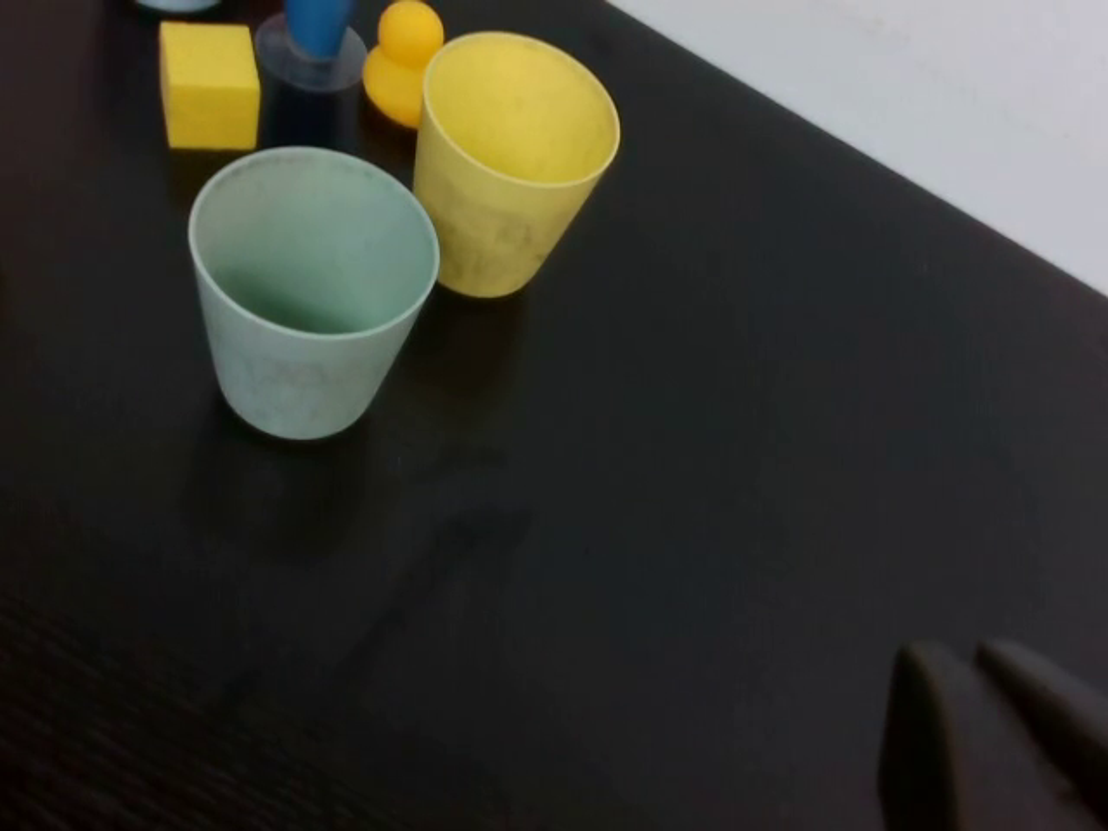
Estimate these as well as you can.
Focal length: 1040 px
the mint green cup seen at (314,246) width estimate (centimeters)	8.4
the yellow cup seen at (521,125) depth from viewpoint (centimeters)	49.7
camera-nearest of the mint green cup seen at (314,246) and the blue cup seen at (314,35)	mint green cup
